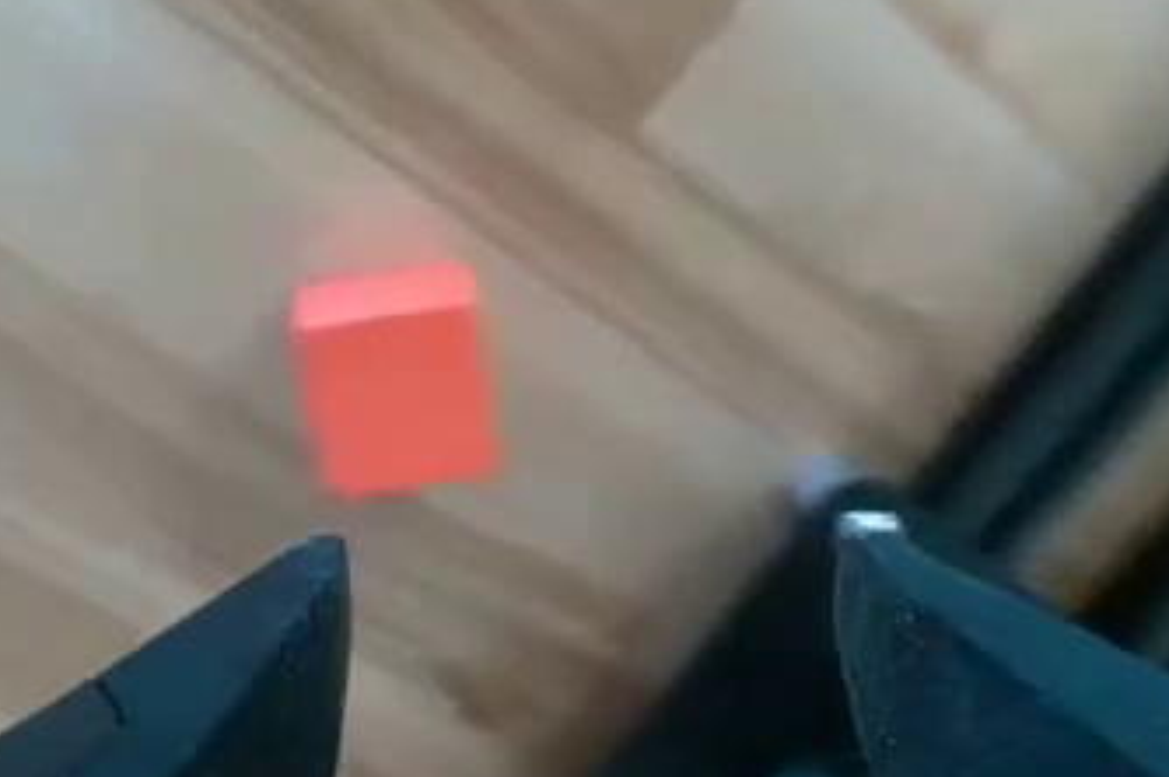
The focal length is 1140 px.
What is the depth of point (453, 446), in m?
0.185
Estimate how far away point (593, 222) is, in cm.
21.0
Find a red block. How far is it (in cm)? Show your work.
Location: (400, 383)
Endpoints: (300, 392), (490, 367)
Span in pixels = √((490 − 300)² + (392 − 367)²) = 192 px
Actual span ≈ 3.0 cm
Distance = focal length × actual span ÷ span in pixels = 1140 × 3.0 ÷ 192 = 17.8 cm
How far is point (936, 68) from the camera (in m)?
0.209
